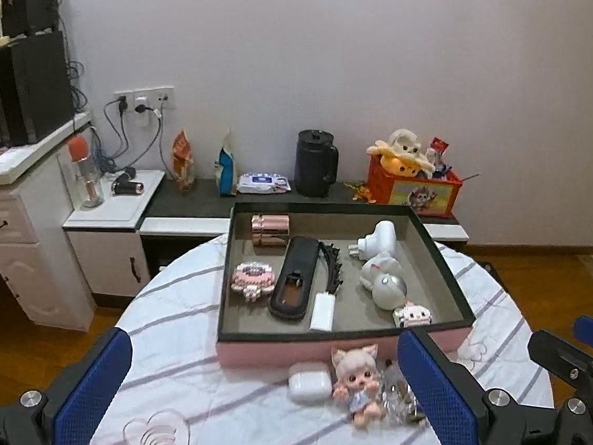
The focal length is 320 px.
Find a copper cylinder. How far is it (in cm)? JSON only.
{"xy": [269, 231], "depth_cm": 45.4}
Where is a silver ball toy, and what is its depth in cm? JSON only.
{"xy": [387, 288], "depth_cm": 35.3}
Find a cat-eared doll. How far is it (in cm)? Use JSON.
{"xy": [358, 384], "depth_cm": 27.1}
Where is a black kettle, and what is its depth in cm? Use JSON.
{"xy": [314, 165], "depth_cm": 111.5}
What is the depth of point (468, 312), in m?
0.304
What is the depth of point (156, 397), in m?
0.283
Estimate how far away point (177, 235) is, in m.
1.027
